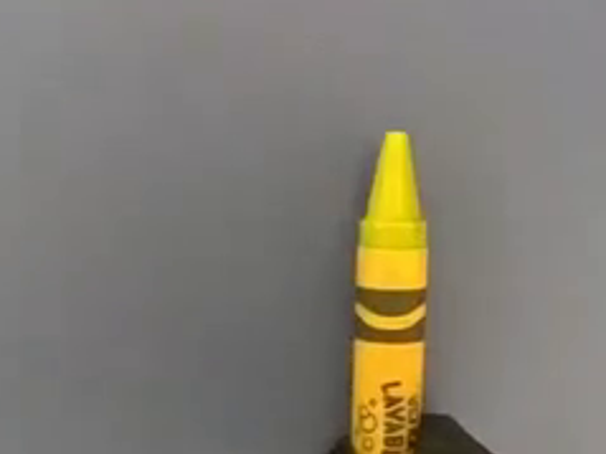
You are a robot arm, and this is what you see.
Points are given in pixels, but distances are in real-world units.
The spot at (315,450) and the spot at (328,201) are 3 cm apart.
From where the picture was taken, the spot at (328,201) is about 10 cm away.
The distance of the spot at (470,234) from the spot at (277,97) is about 3 cm.
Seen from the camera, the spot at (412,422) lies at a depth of 10 cm.
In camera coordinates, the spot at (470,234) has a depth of 11 cm.
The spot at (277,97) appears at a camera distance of 10 cm.
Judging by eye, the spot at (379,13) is 10 cm from the camera.
